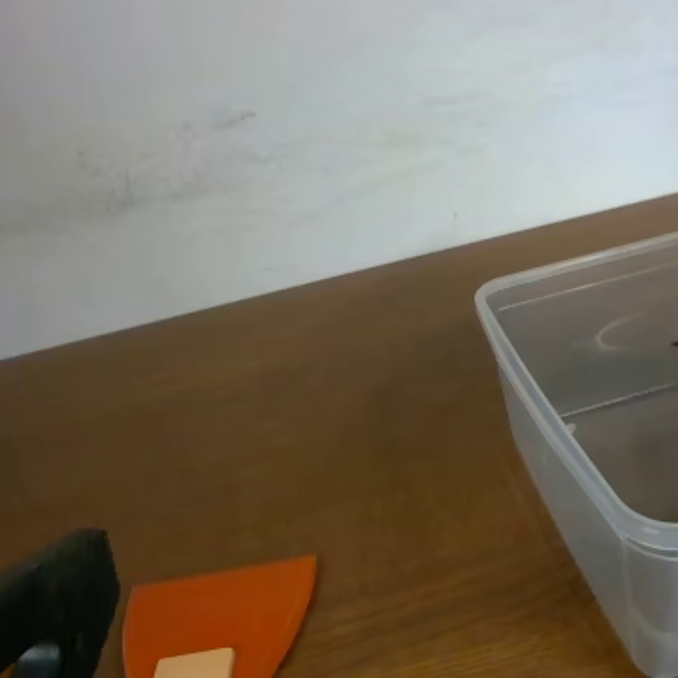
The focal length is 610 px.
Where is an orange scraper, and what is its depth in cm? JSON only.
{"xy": [238, 609], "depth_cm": 29.1}
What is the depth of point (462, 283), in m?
0.561
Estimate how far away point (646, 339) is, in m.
0.355
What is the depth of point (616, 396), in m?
0.371
